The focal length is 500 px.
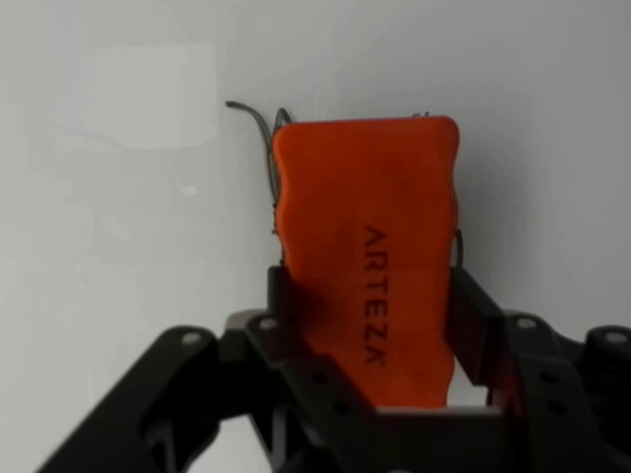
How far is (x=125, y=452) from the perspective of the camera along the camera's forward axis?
8.1 centimetres

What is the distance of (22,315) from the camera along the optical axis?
0.623 ft

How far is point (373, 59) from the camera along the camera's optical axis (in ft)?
0.665

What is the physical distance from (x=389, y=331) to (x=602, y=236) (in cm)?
13.0

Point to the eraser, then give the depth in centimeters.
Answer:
[372, 186], 15.0 centimeters

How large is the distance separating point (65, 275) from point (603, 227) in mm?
230

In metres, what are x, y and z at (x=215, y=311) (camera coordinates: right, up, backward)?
(-0.041, -0.031, -0.202)

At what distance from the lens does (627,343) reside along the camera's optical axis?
4.75 inches

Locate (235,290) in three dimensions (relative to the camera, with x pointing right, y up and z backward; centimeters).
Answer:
(-3.3, -2.2, -20.2)

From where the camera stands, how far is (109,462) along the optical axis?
79 mm

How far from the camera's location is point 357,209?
15.1cm

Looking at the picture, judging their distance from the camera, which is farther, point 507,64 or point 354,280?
point 507,64

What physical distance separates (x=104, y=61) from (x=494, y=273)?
180 millimetres

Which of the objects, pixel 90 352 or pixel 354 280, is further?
pixel 90 352

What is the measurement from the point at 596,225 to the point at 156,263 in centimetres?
19.0

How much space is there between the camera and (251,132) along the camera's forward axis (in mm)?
198

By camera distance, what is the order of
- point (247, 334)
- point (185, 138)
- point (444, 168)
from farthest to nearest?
point (185, 138) > point (444, 168) > point (247, 334)

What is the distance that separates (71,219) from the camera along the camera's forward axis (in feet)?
0.624
